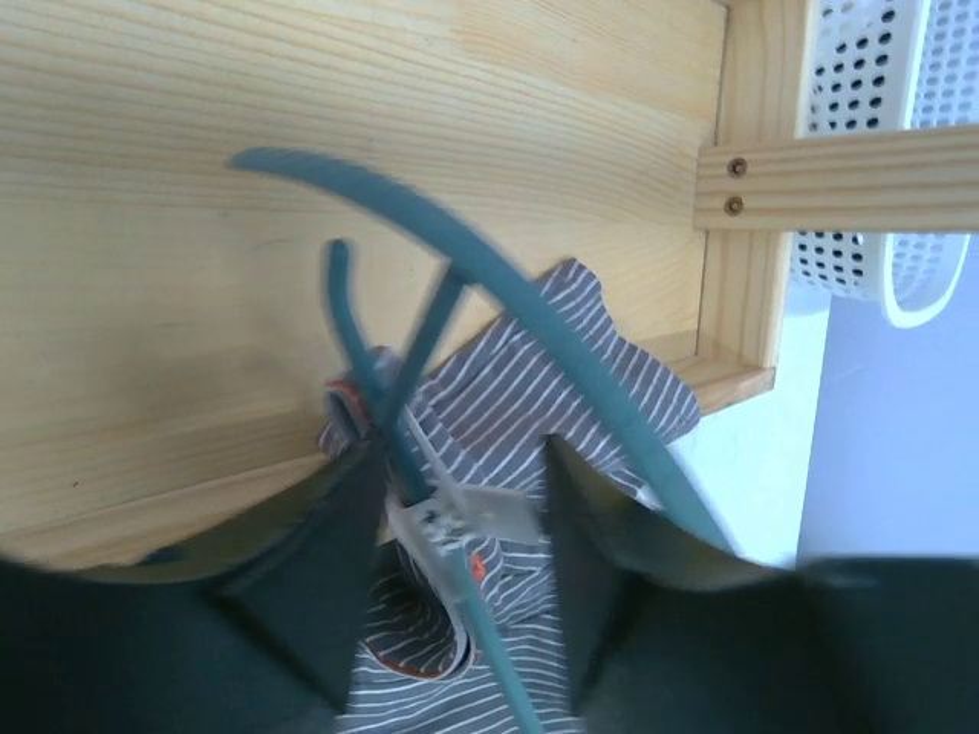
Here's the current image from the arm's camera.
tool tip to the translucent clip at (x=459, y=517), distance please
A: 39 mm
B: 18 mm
B: 18 mm
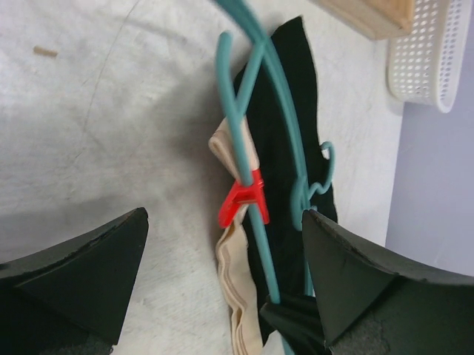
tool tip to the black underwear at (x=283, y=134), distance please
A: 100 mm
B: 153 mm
B: 153 mm
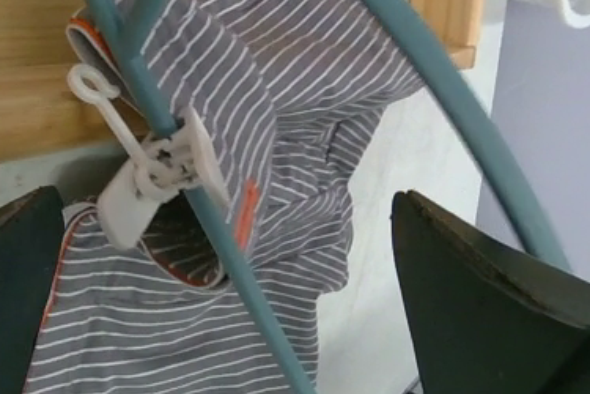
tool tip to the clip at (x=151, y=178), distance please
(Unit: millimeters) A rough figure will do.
22 mm
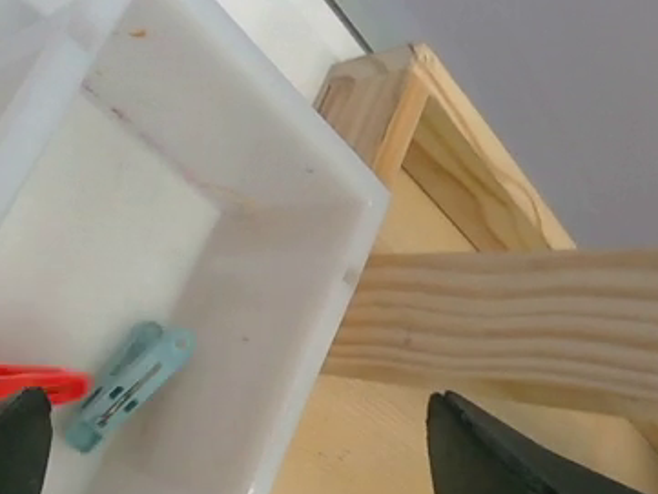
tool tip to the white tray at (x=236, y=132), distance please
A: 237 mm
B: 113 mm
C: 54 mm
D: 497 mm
B: 113 mm
